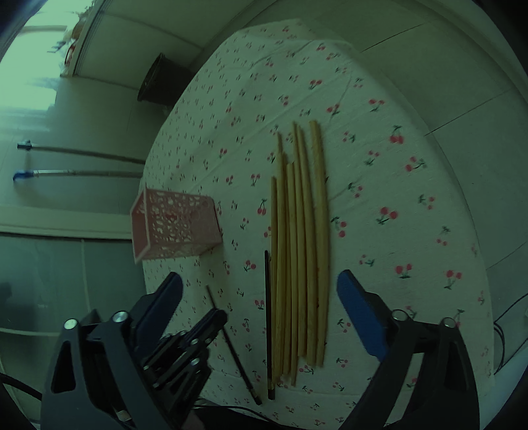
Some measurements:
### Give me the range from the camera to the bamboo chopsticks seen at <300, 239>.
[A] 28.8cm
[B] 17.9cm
B

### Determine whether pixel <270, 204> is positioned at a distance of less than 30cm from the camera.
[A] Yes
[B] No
A

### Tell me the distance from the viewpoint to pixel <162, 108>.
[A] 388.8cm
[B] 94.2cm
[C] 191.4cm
B

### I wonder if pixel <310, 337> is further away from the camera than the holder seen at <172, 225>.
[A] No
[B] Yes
A

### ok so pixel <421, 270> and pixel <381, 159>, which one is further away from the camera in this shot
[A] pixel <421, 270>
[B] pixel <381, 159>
B

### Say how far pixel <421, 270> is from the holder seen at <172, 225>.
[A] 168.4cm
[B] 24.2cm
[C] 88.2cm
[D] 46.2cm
B

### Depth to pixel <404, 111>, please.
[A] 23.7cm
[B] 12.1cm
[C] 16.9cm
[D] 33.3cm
B

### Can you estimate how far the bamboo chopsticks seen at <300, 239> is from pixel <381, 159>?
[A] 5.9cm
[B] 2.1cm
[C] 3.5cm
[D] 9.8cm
D

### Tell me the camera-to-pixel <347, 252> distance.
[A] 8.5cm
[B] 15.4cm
B

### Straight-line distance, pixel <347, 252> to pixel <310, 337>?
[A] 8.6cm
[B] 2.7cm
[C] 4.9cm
A

